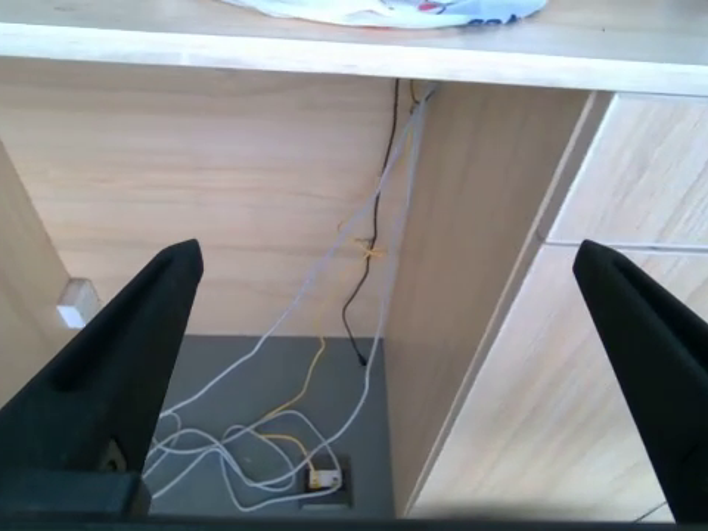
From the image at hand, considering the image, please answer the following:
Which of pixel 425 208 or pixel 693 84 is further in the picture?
pixel 425 208

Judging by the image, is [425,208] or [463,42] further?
[425,208]

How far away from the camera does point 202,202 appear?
999mm

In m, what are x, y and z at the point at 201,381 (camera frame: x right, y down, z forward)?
(-0.374, 0.288, 1.215)

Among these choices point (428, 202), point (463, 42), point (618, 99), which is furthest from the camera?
point (428, 202)

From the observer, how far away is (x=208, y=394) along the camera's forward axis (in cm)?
119.2

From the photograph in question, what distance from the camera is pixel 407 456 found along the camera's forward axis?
916mm

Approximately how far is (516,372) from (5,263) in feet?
2.971

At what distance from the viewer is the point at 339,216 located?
1024 millimetres

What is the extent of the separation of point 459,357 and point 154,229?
0.728 meters

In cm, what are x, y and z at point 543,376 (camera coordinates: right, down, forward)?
(21.6, 12.7, 55.2)

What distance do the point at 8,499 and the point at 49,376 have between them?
23mm

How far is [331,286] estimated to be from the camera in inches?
46.13

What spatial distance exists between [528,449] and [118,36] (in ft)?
2.234

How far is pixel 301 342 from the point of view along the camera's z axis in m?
1.292

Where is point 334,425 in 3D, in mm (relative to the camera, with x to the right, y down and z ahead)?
(-44, 379, 1153)

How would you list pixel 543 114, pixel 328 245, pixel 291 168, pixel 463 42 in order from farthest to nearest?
pixel 328 245, pixel 291 168, pixel 543 114, pixel 463 42

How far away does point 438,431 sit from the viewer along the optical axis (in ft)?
2.316

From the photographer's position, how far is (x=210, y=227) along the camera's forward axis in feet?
3.423

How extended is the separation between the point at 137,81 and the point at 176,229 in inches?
12.62

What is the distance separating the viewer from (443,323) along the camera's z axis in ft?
2.288

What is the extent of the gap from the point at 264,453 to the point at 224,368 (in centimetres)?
24.6
